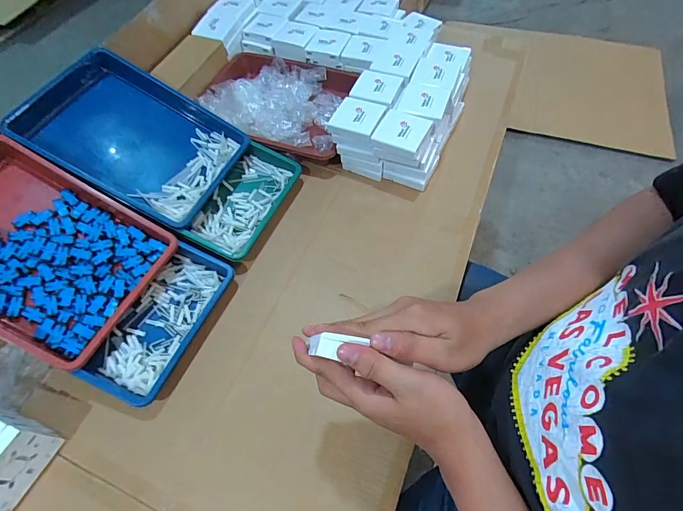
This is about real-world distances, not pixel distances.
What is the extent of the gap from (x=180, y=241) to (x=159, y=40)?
48.5 centimetres

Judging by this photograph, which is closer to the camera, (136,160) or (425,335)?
(425,335)

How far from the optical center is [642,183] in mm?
1635

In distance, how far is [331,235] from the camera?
0.67 m

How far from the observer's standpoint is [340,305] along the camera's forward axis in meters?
0.60

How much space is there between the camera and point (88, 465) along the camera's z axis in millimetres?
495

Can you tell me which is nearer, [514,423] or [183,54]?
[514,423]

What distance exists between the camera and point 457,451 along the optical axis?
0.29 m

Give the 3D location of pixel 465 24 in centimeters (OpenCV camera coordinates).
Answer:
(74.5, -138.8, 218.5)

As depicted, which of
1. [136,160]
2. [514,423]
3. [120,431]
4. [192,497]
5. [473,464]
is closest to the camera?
[473,464]

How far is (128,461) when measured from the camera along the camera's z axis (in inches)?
19.48

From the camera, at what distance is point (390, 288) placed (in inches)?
24.09

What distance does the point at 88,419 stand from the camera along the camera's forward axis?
524 millimetres

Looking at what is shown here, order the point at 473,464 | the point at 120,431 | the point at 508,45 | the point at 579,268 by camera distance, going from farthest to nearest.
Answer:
the point at 508,45
the point at 120,431
the point at 579,268
the point at 473,464

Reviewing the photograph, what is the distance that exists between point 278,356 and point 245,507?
0.20 meters

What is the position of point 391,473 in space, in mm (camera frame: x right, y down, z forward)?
(64, 281, 470)

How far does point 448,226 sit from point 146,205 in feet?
1.73

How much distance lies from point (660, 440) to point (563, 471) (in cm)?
8.2

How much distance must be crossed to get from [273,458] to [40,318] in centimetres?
38.7

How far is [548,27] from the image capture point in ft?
7.49

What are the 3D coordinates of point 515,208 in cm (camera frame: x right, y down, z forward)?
(74.9, -20.2, 156.5)

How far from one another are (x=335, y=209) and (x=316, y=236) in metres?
0.07

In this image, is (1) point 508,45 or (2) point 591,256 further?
(1) point 508,45
